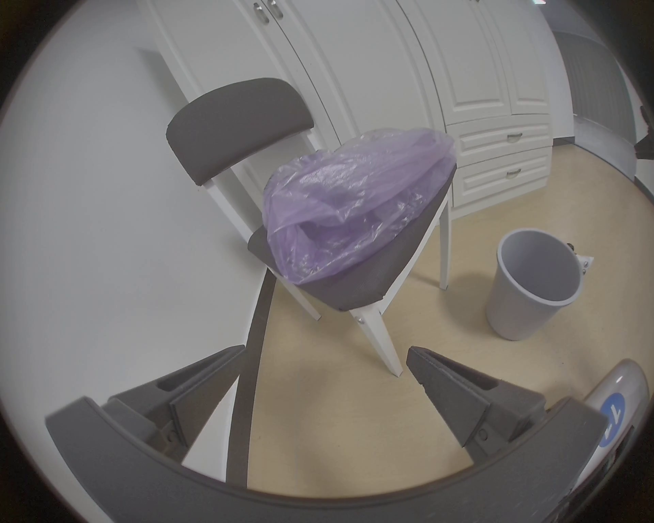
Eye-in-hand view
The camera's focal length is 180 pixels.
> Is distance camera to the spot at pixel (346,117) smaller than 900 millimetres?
Yep
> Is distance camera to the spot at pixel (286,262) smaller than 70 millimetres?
Nope
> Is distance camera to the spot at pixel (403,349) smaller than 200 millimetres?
Nope
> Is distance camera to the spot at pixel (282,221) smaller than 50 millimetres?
Nope
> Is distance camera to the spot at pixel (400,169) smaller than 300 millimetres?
Yep
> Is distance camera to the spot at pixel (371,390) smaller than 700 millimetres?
Yep
